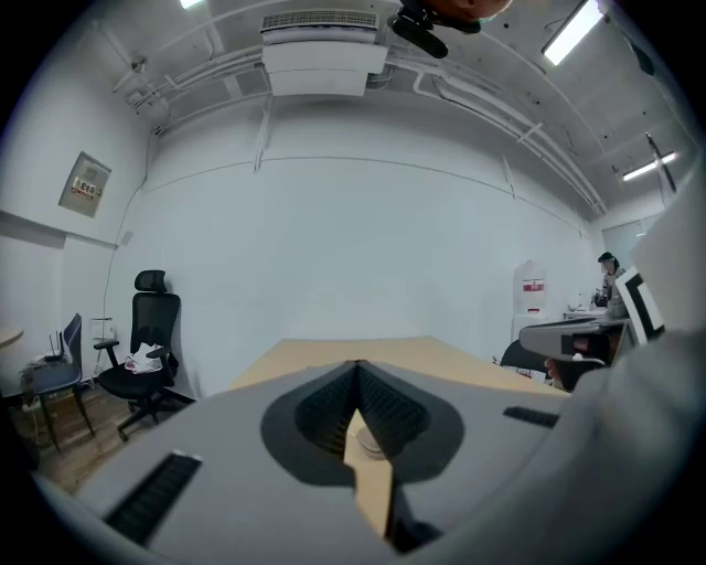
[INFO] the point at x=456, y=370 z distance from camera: 20.4 inches
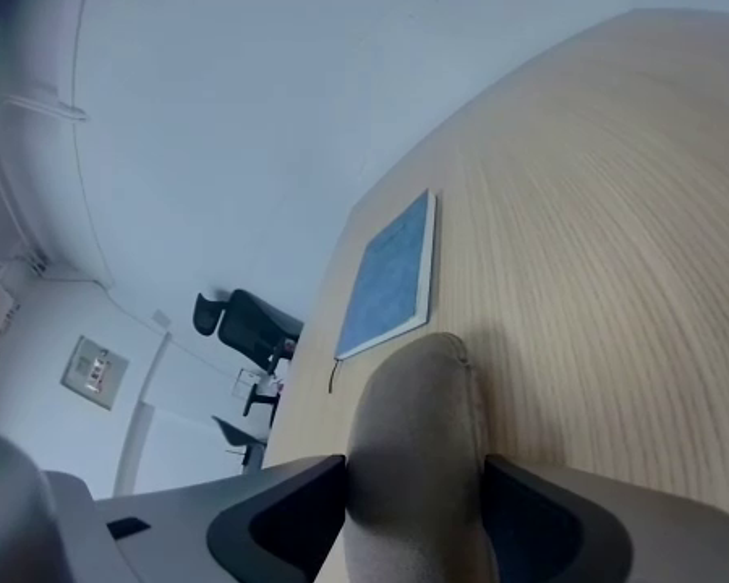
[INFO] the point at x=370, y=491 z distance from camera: 3.0 inches
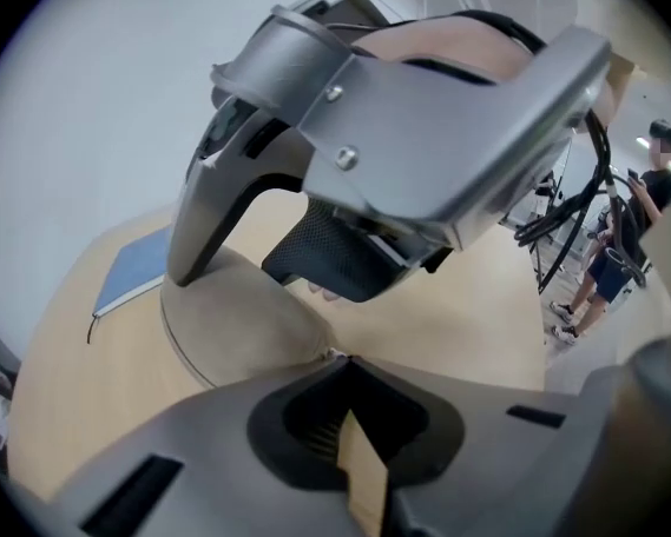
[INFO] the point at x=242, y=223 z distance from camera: 12.1 inches
